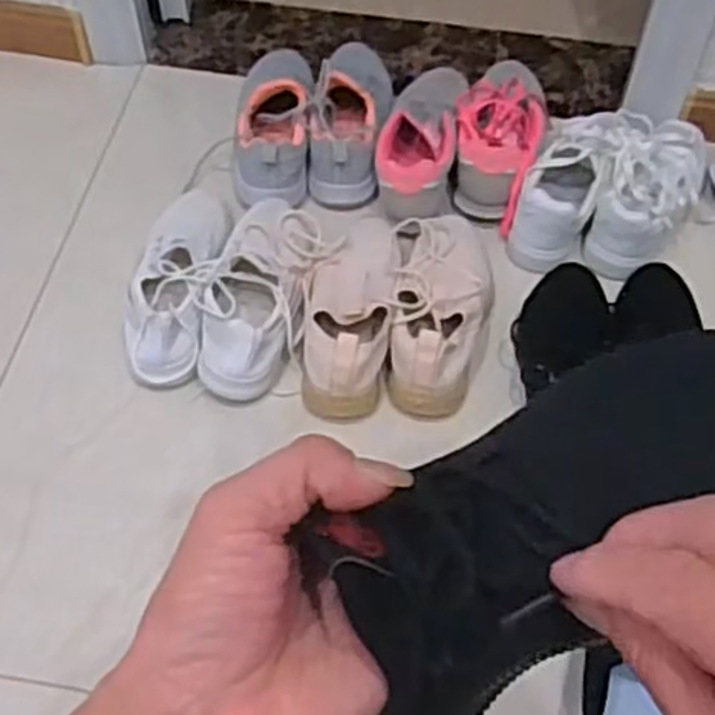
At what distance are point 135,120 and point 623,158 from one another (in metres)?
0.597

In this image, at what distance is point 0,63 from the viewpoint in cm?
124.5

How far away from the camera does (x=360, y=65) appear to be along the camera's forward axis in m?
1.196

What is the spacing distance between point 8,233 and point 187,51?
335 millimetres

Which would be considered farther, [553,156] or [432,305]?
[553,156]

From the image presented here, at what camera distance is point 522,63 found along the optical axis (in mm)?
1232

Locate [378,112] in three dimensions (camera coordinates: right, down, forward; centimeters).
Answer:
(2.5, -28.5, 111.8)

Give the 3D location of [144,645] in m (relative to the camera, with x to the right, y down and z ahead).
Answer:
(-0.060, 0.081, 0.278)

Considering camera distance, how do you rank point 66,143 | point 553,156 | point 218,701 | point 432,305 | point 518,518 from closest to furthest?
point 218,701 < point 518,518 < point 432,305 < point 553,156 < point 66,143

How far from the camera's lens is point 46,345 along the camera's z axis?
1009 mm

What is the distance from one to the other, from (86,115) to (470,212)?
493mm

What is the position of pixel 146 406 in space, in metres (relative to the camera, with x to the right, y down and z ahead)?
(-0.208, 0.048, 0.964)

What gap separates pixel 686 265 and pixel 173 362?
55.5cm

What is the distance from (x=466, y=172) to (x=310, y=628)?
2.694 ft

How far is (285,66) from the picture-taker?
119.2 cm

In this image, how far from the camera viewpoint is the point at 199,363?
0.963 metres

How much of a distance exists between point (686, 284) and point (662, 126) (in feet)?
0.640

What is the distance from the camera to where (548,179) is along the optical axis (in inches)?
44.05

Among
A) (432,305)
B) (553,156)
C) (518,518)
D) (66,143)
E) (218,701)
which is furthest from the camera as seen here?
(66,143)

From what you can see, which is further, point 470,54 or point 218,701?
point 470,54

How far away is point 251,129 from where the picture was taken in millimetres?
1093

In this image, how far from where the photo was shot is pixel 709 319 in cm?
101.4

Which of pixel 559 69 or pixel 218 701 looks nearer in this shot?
pixel 218 701
